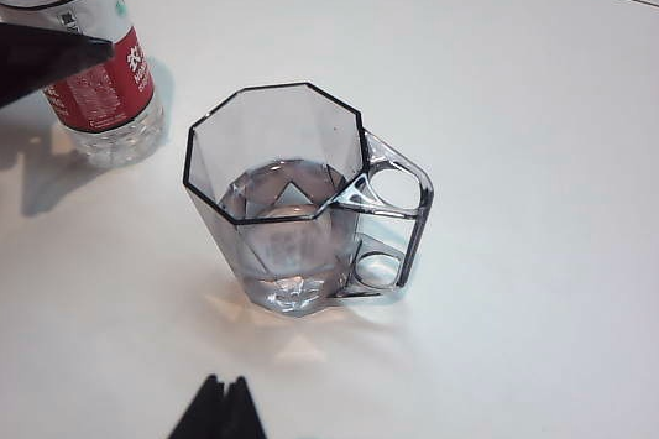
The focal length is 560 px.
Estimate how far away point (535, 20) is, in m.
0.42
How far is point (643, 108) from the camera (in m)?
0.36
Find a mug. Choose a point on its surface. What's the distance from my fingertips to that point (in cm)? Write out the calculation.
Where the fingertips would meet: pixel (229, 401), depth: about 9.6 cm
Mug: pixel (281, 166), depth: about 29.4 cm
Forward = object depth - fingertip depth = 29.4 - 9.6 = 19.8 cm
Right of the fingertips: about 0.9 cm
Down from the fingertips: about -4.6 cm
Straight-line distance = sqrt(forward^2 + right^2 + down^2) = sqrt(19.8^2 + 0.9^2 + (-4.6)^2) = 20.3 cm
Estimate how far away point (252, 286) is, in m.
0.28
